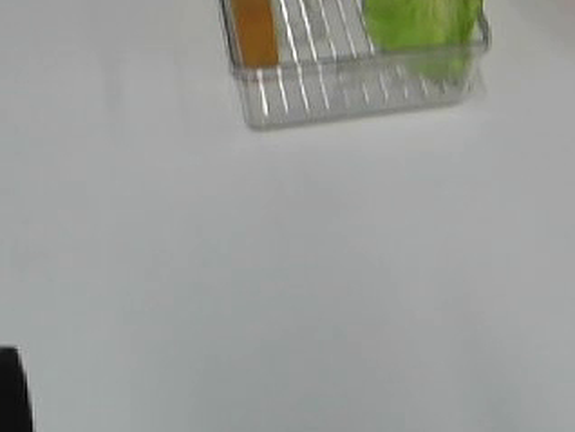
Q1. What's nearer the camera in this picture, the spot at pixel (118, 405) or the spot at pixel (11, 371)?
A1. The spot at pixel (11, 371)

Q2. Find out if the spot at pixel (476, 65) is farther than 10 inches from the camera
(yes/no)
A2. Yes

Q3. What's the depth to the spot at pixel (49, 324)? Round it. Spell it out.
A3. Sixteen inches

Q4. Give me the depth of the spot at pixel (367, 15). Round it. Spell it out.
A4. Twenty inches

Q5. depth of the spot at pixel (141, 384)
Round it. Spell it out.
A5. Fifteen inches

Q6. What depth would a depth sensor at the camera report for the spot at pixel (55, 230)? Round it. Spell it out.
A6. Seventeen inches

Q7. What's the distance between the spot at pixel (11, 371) and the spot at pixel (55, 230)? Round it. Spell it out.
A7. Thirteen inches

